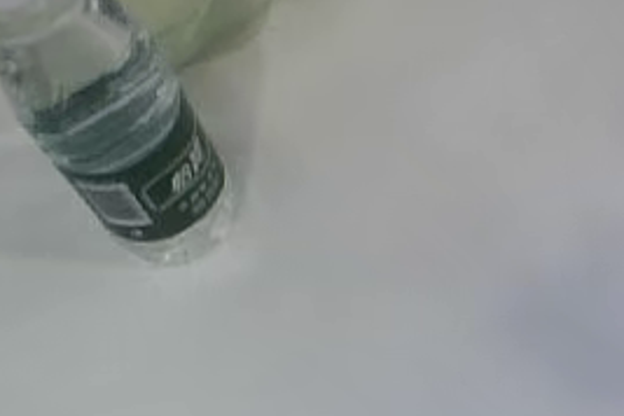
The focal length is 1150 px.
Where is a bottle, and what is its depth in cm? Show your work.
Position in the image: (96, 96)
Endpoints: (27, 130), (145, 34)
Size in pixels = sqrt((145 - 27)^2 + (130 - 34)^2) = 152 px
Real size: about 5.6 cm
Depth = focal length * real size / size in pixels = 1150 * 5.6 / 152 = 42.4 cm
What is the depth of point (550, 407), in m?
0.456
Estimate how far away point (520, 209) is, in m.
0.495
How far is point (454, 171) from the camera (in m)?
0.510
